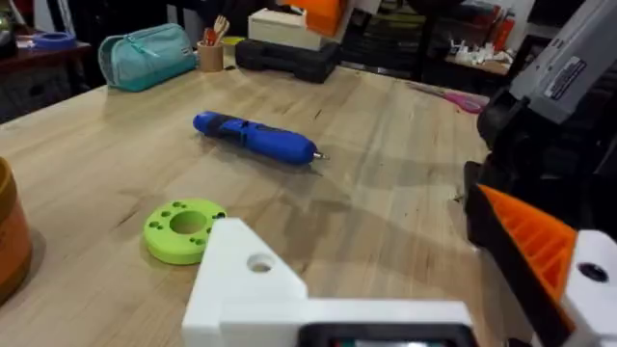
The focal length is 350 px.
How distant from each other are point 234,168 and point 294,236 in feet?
0.525

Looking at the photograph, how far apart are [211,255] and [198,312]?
0.024 metres

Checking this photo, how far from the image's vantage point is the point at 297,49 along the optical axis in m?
0.851

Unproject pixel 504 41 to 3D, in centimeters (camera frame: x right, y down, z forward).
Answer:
(134.3, -91.2, 236.8)

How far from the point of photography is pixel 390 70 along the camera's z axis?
1904mm

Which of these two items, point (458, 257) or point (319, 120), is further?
point (319, 120)

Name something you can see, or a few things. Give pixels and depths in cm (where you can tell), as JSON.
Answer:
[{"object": "blue screwdriver", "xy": [256, 137], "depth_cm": 52.1}, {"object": "green ring disc", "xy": [183, 229]}, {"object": "orange ribbed wedge", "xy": [535, 240], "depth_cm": 12.8}, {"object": "bare white holder", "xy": [241, 280], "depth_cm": 10.4}]

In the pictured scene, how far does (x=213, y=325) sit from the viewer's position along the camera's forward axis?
0.089 meters

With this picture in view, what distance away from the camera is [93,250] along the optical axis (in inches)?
14.09

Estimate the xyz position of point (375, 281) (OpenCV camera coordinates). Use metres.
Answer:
(0.071, 0.107, 0.359)

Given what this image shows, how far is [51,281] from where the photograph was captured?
1.057 ft

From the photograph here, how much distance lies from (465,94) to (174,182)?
2.401ft

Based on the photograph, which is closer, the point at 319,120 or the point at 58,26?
the point at 319,120

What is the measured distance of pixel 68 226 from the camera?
381 mm

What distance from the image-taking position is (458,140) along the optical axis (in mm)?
658

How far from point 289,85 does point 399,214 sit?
467 millimetres

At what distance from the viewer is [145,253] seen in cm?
36.1

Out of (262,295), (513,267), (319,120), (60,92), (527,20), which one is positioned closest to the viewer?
(262,295)
